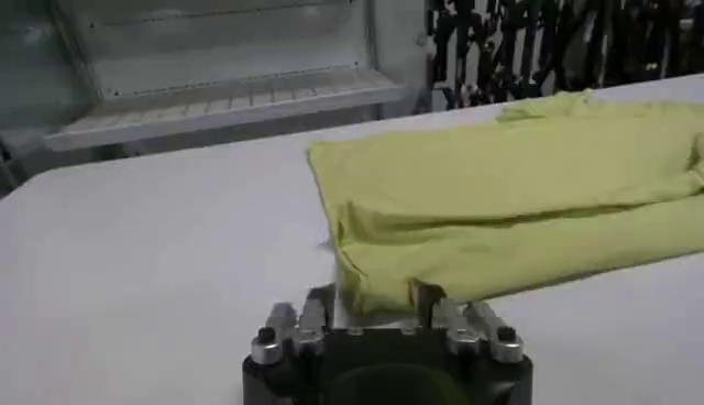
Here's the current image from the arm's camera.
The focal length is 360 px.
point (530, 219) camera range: 29.9 cm.
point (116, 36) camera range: 108.6 cm.
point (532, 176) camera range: 35.7 cm.
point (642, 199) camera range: 30.2 cm.
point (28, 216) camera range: 36.7 cm.
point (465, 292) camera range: 22.7 cm.
